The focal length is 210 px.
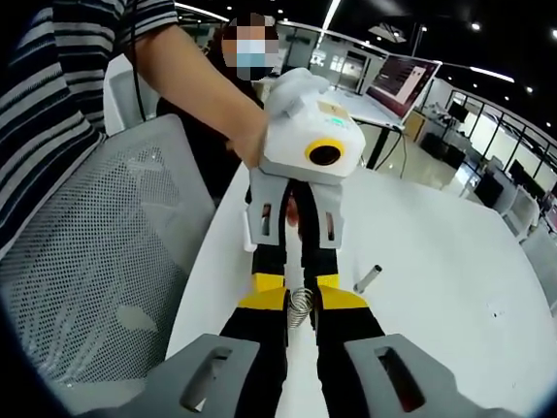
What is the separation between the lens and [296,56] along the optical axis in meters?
4.143

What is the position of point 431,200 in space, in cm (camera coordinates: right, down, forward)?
(47.4, -2.2, 51.3)

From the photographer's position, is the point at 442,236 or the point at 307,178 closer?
the point at 307,178

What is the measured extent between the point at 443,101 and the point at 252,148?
620.2 cm

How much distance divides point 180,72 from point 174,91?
0.025 m

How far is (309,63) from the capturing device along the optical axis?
417.4 cm

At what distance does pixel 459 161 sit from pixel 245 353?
5.569 m

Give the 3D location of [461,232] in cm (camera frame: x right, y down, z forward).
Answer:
(51.9, 7.6, 41.3)

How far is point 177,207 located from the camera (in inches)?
10.28

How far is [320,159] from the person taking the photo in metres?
0.144

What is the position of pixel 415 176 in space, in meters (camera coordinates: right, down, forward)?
(2.145, -0.504, 2.683)

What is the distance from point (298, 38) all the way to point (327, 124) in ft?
18.499

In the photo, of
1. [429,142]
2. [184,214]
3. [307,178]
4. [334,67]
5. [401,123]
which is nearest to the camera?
[307,178]

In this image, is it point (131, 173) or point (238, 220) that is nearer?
point (131, 173)

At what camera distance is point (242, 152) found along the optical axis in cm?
21.5

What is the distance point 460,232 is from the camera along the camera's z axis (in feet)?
1.352

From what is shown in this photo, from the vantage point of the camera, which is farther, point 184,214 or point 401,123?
point 401,123

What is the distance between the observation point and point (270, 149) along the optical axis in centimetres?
14.5

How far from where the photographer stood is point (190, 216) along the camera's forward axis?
0.941 ft

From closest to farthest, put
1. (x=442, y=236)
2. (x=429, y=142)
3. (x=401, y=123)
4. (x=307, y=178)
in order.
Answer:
(x=307, y=178) < (x=442, y=236) < (x=401, y=123) < (x=429, y=142)

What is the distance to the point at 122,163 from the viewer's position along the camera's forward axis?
0.174 meters

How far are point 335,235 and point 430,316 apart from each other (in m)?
0.251

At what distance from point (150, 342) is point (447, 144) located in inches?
214.58
